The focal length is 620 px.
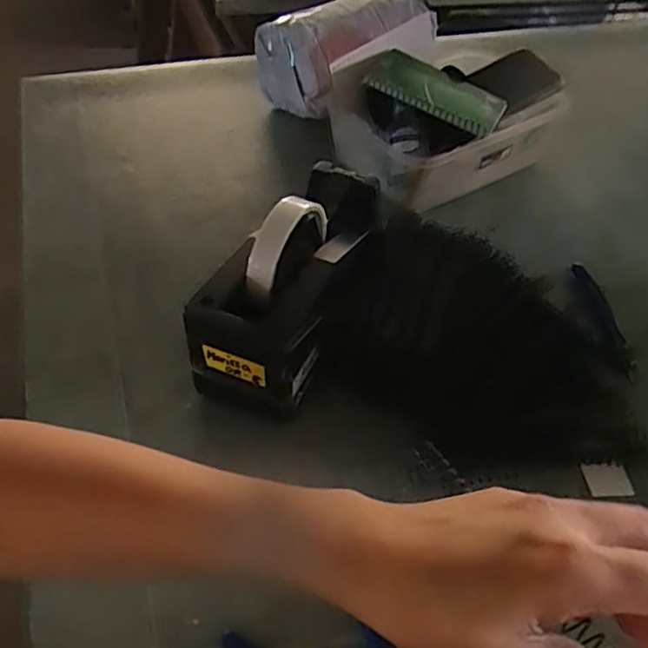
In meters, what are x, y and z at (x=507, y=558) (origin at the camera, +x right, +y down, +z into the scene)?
(0.061, 0.078, 0.204)

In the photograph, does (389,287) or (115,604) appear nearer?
(115,604)

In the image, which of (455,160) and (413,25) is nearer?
(455,160)

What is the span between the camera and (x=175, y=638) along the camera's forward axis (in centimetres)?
34.3

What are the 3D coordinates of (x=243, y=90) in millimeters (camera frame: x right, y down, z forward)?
(-103, -298, 788)

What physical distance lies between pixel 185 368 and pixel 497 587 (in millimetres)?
298

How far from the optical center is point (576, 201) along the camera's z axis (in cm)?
65.5

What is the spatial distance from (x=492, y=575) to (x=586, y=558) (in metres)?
0.030

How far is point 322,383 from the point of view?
435 mm

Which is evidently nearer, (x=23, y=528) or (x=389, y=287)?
(x=23, y=528)

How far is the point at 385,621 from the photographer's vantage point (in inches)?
8.40

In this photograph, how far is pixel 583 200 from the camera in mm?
663

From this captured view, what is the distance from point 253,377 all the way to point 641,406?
11.60 inches

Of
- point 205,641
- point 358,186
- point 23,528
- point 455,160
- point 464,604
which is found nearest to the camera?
point 464,604

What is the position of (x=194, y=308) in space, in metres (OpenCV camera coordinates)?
(-0.083, -0.010, 0.393)

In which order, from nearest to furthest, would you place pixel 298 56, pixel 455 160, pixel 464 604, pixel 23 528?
pixel 464 604
pixel 23 528
pixel 455 160
pixel 298 56

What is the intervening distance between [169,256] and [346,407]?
242 millimetres

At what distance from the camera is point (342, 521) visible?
23.1cm

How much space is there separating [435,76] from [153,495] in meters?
0.549

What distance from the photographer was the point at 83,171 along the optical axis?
666 mm

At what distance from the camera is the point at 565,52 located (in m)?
0.925

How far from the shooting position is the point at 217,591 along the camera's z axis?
35.6 cm

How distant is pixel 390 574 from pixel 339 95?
547 millimetres
